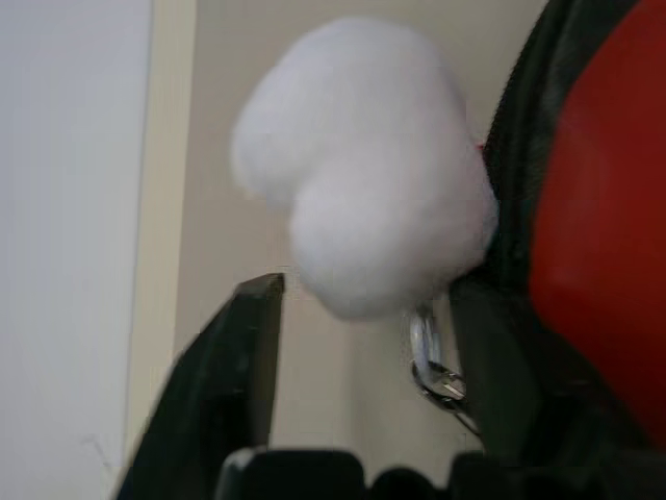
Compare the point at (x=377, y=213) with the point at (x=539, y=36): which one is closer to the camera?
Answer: point at (x=377, y=213)
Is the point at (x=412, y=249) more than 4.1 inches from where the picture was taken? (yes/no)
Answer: no
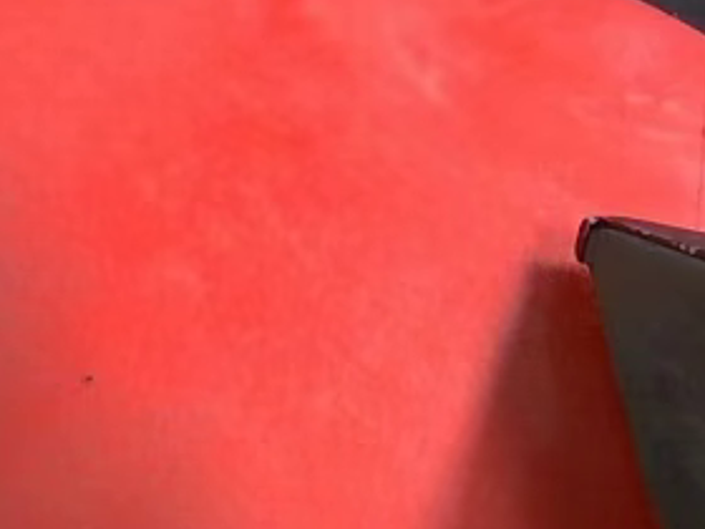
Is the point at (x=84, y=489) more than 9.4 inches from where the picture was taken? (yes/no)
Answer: no
